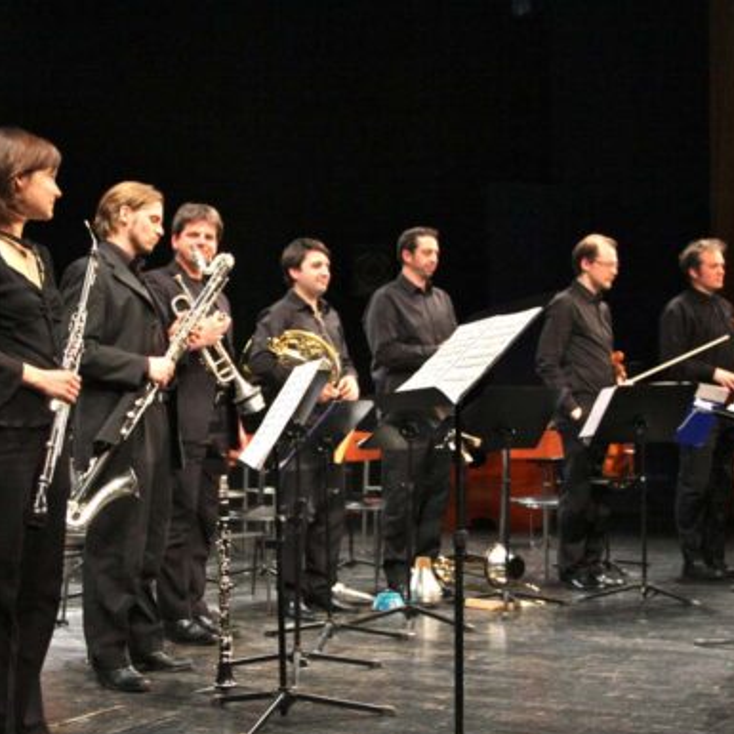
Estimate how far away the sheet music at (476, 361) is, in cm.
349.4
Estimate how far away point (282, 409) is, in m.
4.150
